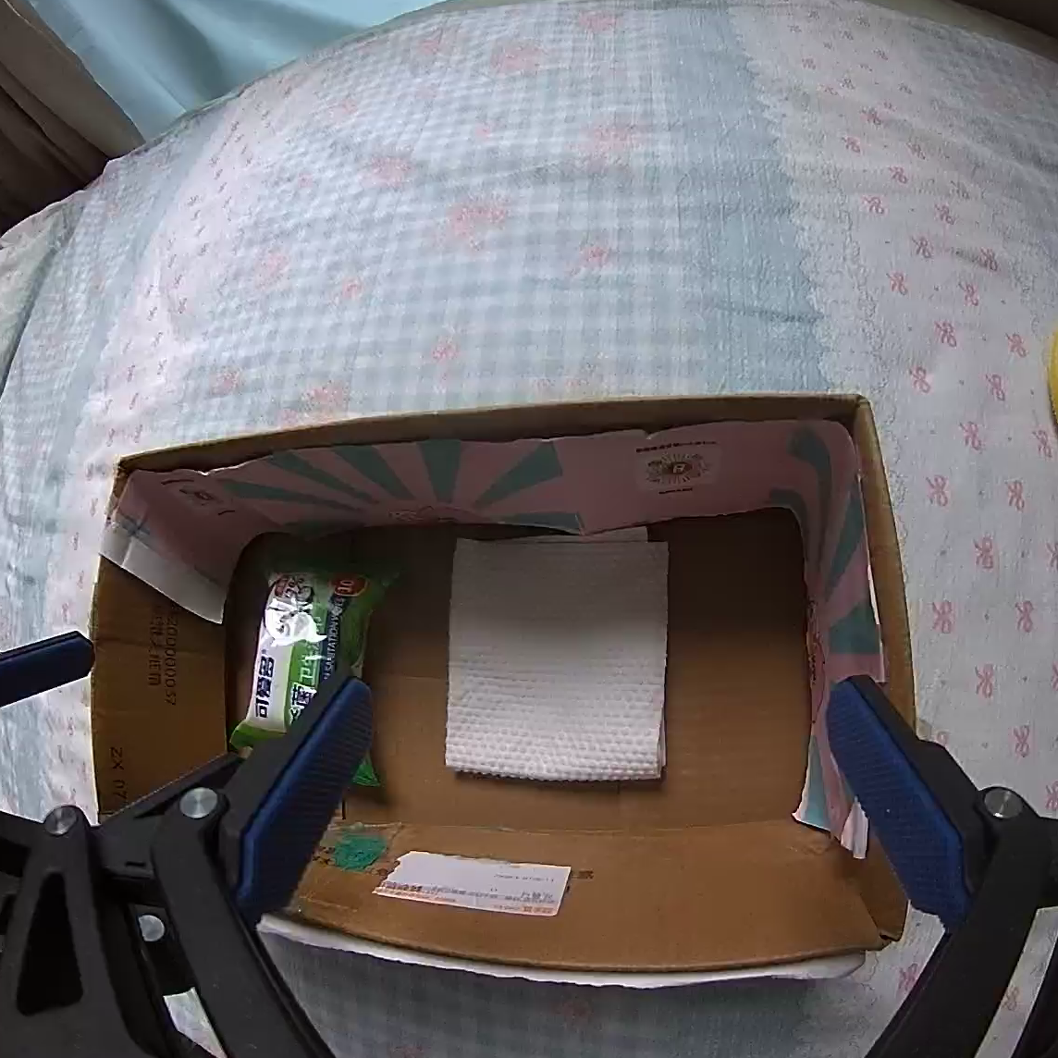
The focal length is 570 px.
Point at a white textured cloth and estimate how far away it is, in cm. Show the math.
Location: (555, 633)
Opposite edges: (554, 778), (559, 545)
Apparent size = √((559 - 554)² + (778 - 545)²) = 233 px
True size ≈ 10.2 cm
Depth = focal length · true size / apparent size = 570 · 10.2 / 233 = 25.0 cm
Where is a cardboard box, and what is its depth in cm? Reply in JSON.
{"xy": [694, 866], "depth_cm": 17.5}
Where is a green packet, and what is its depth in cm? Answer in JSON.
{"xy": [313, 628], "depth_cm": 22.4}
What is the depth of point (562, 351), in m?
0.29
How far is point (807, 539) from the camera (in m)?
0.22
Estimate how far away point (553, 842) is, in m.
0.20
